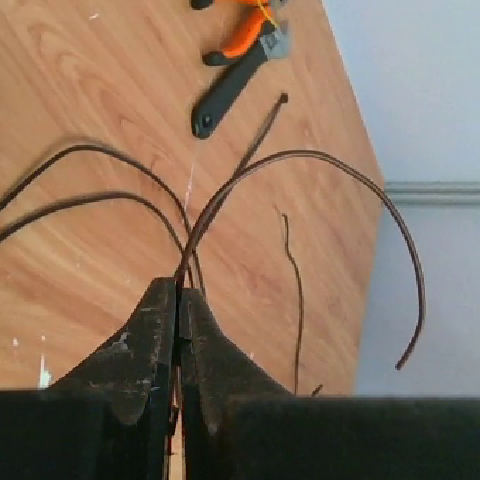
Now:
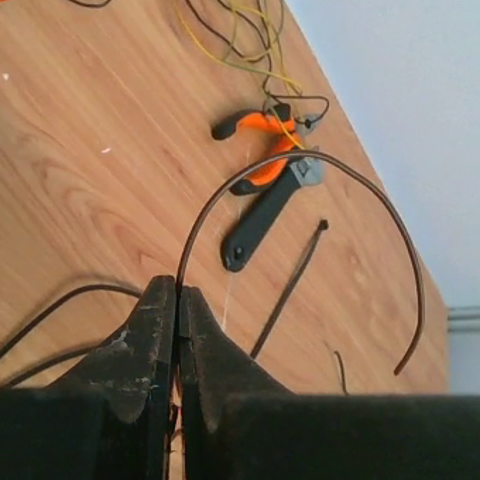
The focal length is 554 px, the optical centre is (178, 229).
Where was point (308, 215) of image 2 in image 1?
[271, 88]
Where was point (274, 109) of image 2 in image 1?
out of view
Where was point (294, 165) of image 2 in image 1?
[263, 39]
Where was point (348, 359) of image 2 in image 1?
[293, 222]
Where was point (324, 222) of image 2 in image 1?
[284, 95]
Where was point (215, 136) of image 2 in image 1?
[193, 5]
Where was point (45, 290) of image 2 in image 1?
[40, 147]
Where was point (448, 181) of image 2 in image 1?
[404, 62]
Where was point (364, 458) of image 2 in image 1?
on the gripper
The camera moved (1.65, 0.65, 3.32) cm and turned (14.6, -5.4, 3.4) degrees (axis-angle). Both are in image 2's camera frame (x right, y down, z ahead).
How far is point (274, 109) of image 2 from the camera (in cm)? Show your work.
In image 1: out of view, so can't triangulate
Estimated depth ≈ 42.5 cm
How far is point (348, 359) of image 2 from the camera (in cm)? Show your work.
In image 1: (293, 222)
Lens distortion: small
Corrected for the turn = (293, 222) rotated by (-14.6, 5.4, -3.4) degrees = (357, 359)
Parallax in x = 357 - 348 = 9 px, too small to triangulate
Estimated depth ≈ 50.0 cm
